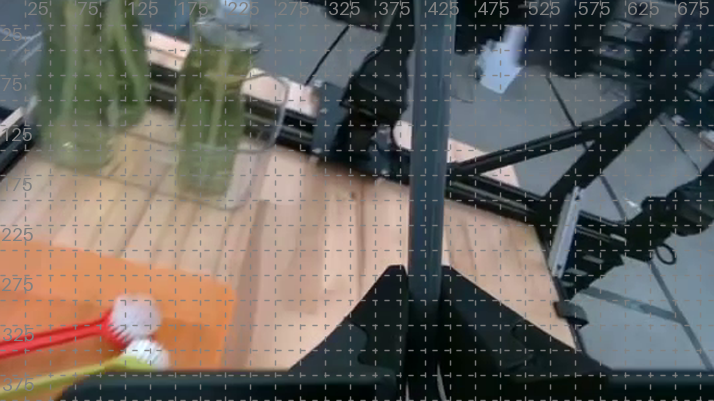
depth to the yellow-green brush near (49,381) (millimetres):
334
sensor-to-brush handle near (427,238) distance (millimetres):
88
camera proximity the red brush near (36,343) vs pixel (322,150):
red brush near (36,343)
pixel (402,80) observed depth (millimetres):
566
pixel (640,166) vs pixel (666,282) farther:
pixel (640,166)
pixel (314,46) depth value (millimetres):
2772
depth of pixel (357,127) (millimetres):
634
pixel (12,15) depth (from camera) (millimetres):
1921
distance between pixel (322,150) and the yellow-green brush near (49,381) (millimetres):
418
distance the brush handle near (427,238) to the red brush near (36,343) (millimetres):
382
